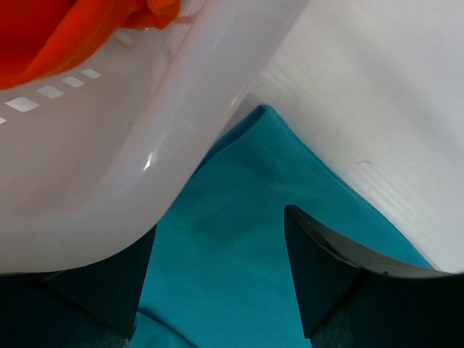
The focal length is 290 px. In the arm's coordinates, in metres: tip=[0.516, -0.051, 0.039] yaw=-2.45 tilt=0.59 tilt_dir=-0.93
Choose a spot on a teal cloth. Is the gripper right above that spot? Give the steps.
Teal cloth: at (218, 288)
Going straight down, the gripper lands at: (221, 194)
Error right in the image ≈ -0.003 m
Error up in the image ≈ -0.069 m
Image right, in the arm's axes = (cos(yaw), sin(yaw)) = (cos(-2.45), sin(-2.45)) = (-0.770, -0.638)
Image up, in the arm's axes = (-sin(yaw), cos(yaw)) = (0.638, -0.770)
Move = error right · image right + error up · image up = -0.003 · (-0.770, -0.638) + (-0.069) · (0.638, -0.770) = (-0.042, 0.055) m
New position = tip + move = (0.516, -0.051) + (-0.042, 0.055) = (0.474, 0.004) m
Distance to move = √((-0.042)² + 0.055²) = 0.069 m
Lined up (within 0.02 m)? 0.069 ≥ 0.02, so no
